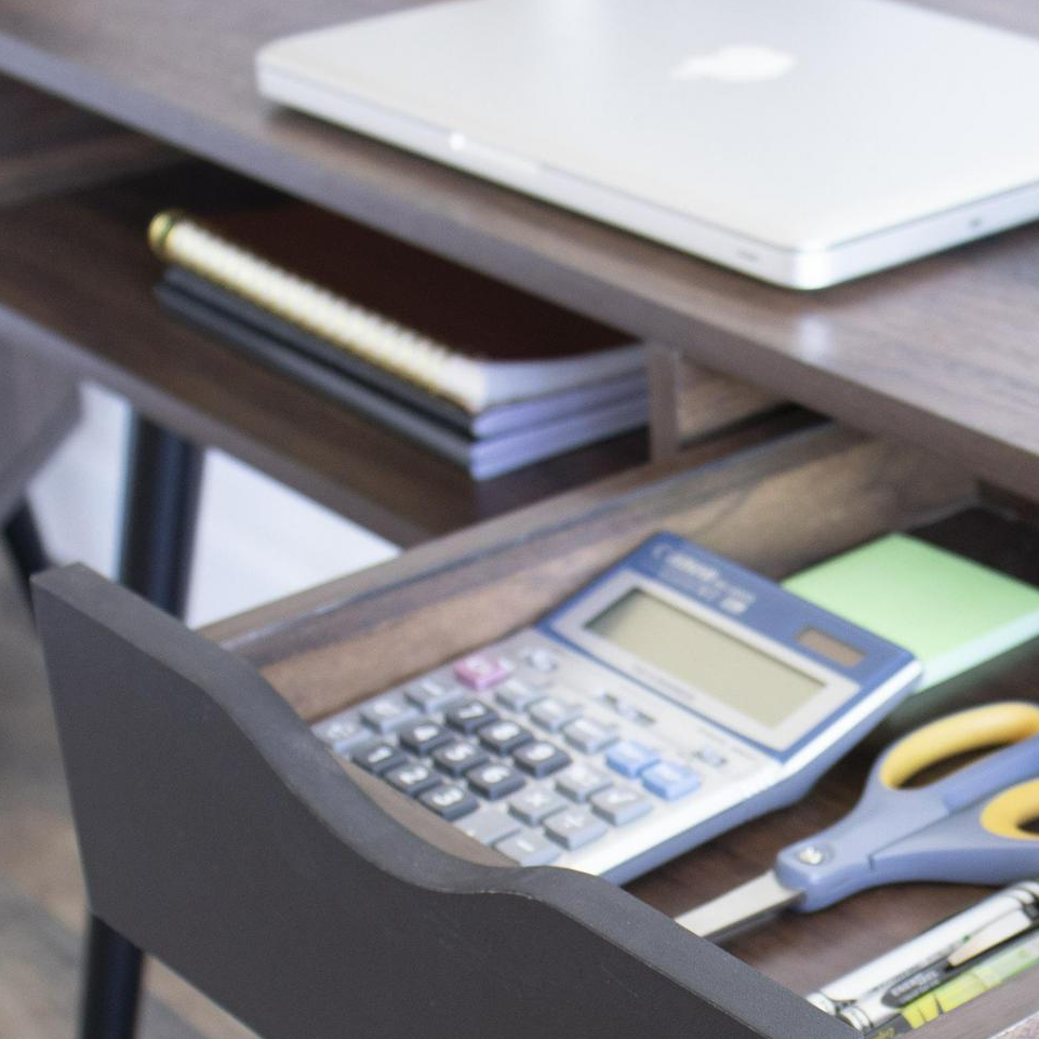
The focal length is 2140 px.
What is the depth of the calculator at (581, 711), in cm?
71.9
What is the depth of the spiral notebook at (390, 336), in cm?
105.1
